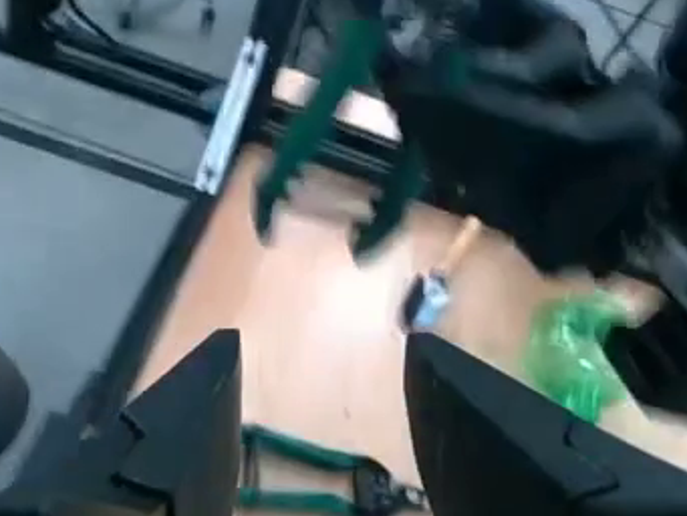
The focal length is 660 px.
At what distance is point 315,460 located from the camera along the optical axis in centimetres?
43.0

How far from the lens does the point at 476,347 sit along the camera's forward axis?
0.574 meters

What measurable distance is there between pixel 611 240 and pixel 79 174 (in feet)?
5.917

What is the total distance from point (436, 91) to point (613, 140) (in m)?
0.054

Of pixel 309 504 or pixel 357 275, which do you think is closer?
pixel 309 504

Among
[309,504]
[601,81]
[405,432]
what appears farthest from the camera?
[405,432]

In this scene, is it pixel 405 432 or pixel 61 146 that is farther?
pixel 61 146

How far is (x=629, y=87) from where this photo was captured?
236 mm

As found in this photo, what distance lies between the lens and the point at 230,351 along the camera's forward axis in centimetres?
9.4

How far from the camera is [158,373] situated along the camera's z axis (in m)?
0.445

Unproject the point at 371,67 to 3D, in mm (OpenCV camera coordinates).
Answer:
(8, -57, 196)

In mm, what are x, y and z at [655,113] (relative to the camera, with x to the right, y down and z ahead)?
(90, -42, 201)

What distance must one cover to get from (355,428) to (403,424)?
0.040m

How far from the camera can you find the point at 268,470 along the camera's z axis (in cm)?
41.9

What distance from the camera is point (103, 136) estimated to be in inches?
76.98

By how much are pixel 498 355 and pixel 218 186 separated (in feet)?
0.956

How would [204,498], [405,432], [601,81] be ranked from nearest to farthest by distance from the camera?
1. [204,498]
2. [601,81]
3. [405,432]

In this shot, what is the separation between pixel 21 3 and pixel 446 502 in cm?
69.8

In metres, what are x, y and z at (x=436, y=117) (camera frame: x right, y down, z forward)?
(0.027, -0.042, 0.202)

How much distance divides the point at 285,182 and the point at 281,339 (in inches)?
12.02

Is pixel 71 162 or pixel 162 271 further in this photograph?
pixel 71 162

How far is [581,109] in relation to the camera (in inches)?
8.35

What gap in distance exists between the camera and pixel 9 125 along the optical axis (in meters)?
1.842
